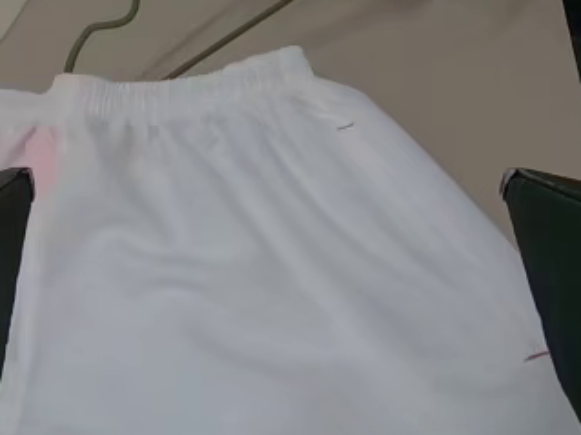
Prompt: If I'm looking through this camera, how far away is the spot at pixel x=115, y=328 in cm?
Response: around 34.0cm

Prompt: Estimate the extra distance from the camera to the spot at pixel x=376, y=24 compared with the spot at pixel x=203, y=181. [cm]
Response: around 7.8cm

Prompt: From this vantage point, how far off is the spot at pixel x=414, y=312 in cm?
Response: around 32.5cm

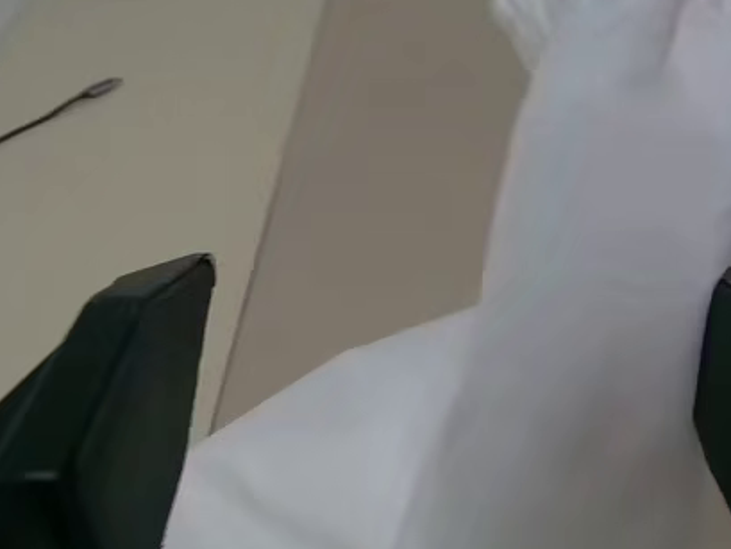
Prompt: If I'm looking through this camera, how far away is the spot at pixel x=4, y=447 in cm?
Response: around 6.4cm

Prompt: From this vantage point, how far off is the spot at pixel x=663, y=58 in cm?
Response: around 10.1cm

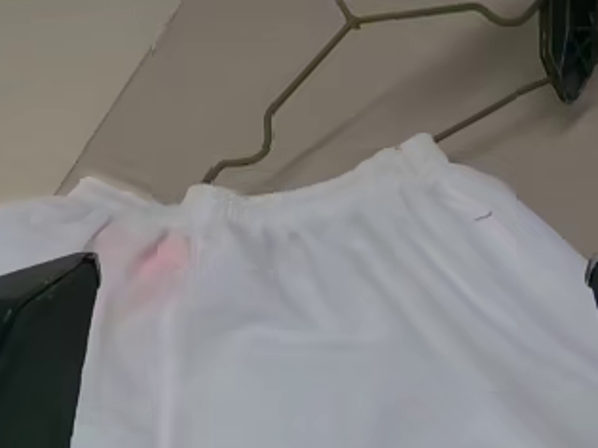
Prompt: If I'm looking through this camera, how far away is the spot at pixel x=346, y=221 in cm?
Response: around 42.4cm

Prompt: From this vantage point, how far off is the spot at pixel x=597, y=37 in cm?
Response: around 45.4cm

